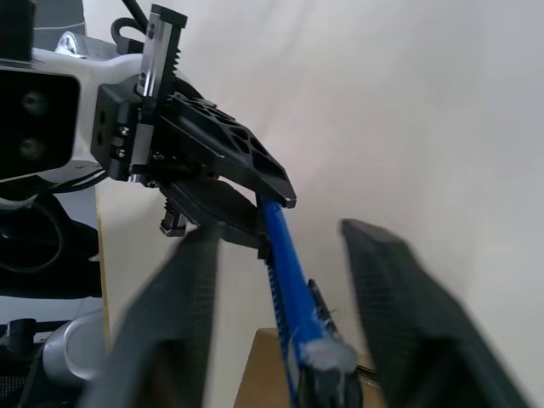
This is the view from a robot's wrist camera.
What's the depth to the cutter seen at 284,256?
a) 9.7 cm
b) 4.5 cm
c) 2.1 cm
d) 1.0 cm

a)

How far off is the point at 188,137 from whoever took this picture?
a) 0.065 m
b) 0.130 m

b)

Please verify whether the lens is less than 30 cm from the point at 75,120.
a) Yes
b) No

a)

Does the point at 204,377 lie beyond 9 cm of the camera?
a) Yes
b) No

b)

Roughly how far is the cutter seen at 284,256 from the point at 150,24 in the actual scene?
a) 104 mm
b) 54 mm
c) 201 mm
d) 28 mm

a)

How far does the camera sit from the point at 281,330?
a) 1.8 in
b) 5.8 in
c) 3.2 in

c)

